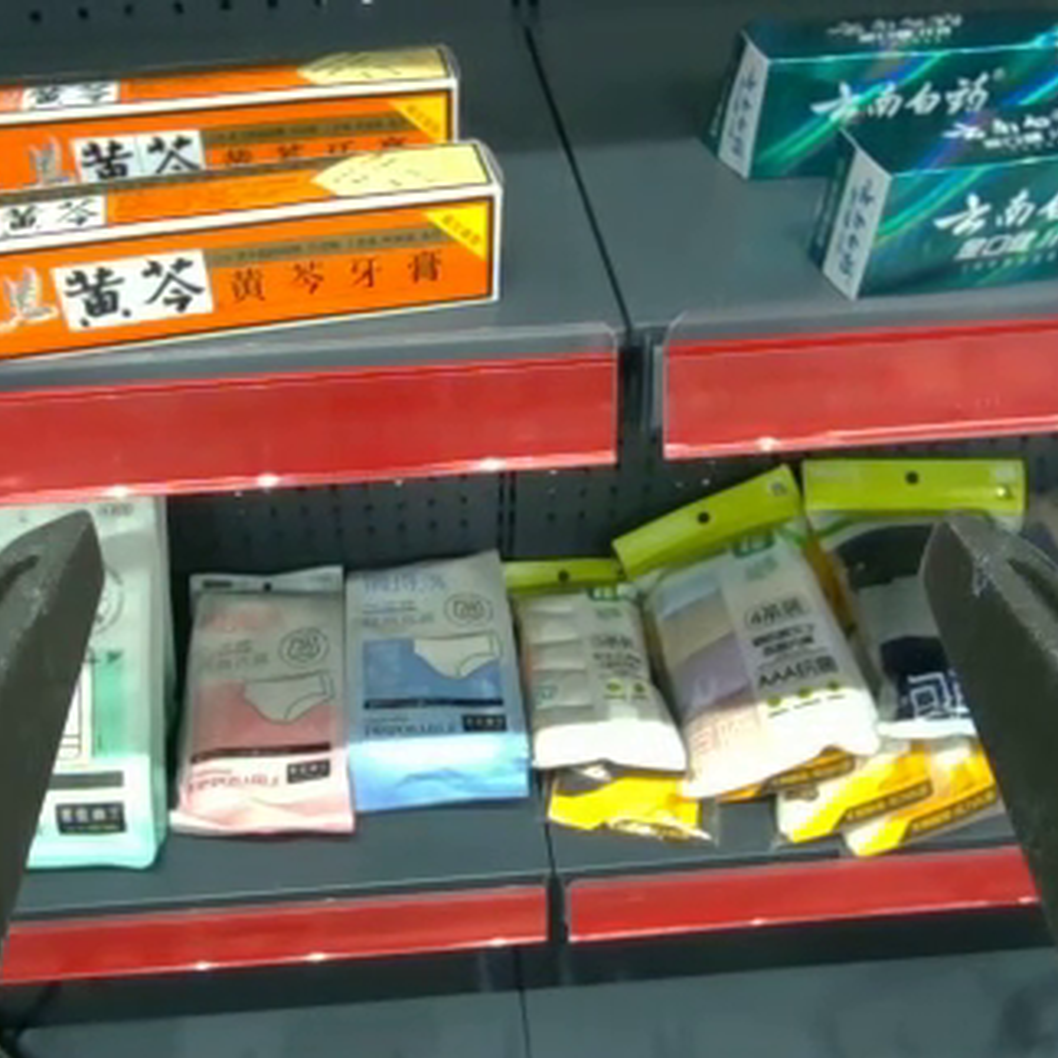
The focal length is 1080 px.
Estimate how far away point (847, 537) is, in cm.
75.7
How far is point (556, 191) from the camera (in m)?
0.441
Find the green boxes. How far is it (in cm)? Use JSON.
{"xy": [1017, 128], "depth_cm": 36.3}
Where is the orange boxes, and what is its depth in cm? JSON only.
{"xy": [217, 256], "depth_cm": 35.0}
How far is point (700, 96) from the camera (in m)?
0.496
